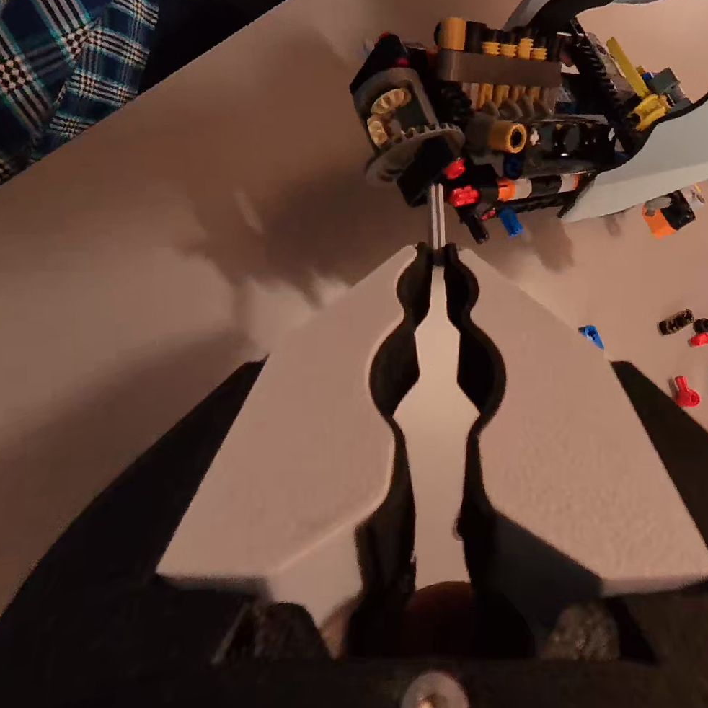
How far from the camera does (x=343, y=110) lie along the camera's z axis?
21.9 centimetres

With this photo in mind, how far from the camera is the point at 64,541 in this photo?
75 mm

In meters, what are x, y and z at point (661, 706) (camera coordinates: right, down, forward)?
(0.027, 0.030, 0.049)

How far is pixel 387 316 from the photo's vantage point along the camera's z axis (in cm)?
10.5

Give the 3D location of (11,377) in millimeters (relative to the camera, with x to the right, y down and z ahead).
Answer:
(-88, 5, 172)

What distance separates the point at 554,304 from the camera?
0.243m

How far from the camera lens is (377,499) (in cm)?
7.4

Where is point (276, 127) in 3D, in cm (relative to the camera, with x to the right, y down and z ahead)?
(-2.5, -8.2, 20.8)

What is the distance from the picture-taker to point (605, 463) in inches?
2.92

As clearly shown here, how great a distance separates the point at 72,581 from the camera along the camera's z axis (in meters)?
0.070

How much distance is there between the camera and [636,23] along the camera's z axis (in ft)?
0.962

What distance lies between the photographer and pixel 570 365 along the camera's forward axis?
0.294ft
